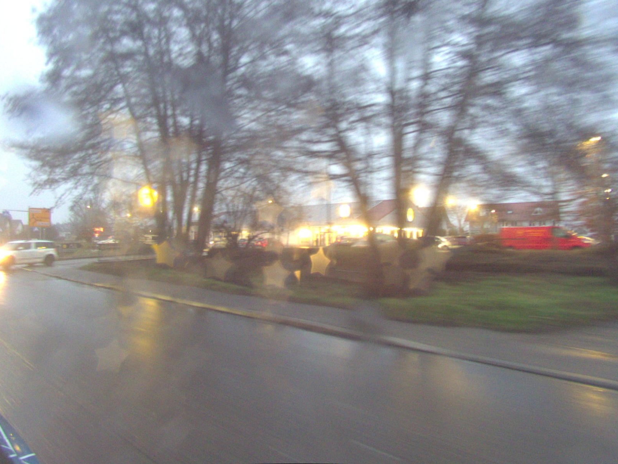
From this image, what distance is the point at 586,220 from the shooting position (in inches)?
756

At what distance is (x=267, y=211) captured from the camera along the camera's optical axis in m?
22.1

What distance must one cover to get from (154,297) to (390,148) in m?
7.99

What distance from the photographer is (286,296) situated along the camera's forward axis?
47.4 feet

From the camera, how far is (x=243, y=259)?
22840mm

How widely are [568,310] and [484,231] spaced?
12.7 meters

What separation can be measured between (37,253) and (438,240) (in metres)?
24.1

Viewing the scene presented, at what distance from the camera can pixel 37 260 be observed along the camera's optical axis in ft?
77.4

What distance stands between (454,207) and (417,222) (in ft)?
3.84

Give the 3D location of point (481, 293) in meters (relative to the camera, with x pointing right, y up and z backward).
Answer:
(3.79, -1.31, -8.58)

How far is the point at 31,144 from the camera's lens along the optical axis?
13.1 meters

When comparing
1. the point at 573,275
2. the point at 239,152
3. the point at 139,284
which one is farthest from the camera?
the point at 139,284

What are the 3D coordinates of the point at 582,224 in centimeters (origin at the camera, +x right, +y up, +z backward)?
(1302, 34, -1862)

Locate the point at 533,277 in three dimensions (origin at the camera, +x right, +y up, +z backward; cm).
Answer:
(613, -120, -1067)

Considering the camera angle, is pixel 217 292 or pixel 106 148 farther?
pixel 106 148

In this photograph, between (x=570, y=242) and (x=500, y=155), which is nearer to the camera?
(x=500, y=155)

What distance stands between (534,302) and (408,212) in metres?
5.53

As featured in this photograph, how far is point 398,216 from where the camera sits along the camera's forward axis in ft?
37.9

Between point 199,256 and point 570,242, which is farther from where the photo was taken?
point 570,242

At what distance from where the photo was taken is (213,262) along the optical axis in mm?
24275

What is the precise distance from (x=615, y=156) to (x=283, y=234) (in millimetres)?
18629

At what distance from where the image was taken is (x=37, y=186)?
19296mm

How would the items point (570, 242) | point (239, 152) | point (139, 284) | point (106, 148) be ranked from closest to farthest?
1. point (239, 152)
2. point (139, 284)
3. point (106, 148)
4. point (570, 242)
